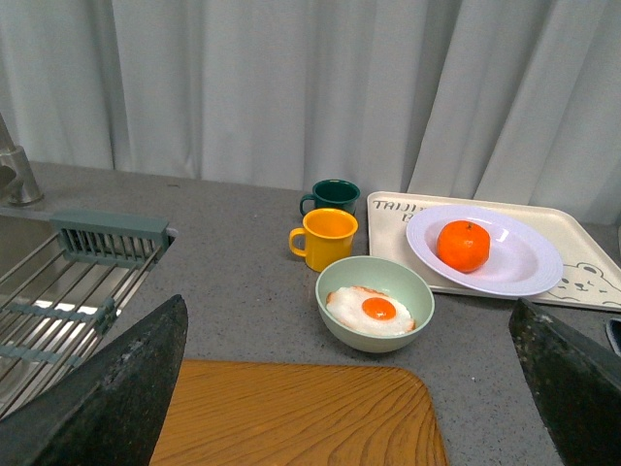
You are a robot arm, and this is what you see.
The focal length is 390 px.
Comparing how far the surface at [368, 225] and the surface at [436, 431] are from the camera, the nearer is the surface at [436, 431].
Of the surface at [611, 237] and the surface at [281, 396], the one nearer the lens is the surface at [281, 396].
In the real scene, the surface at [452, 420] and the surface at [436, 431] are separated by 3 cm, point to point.
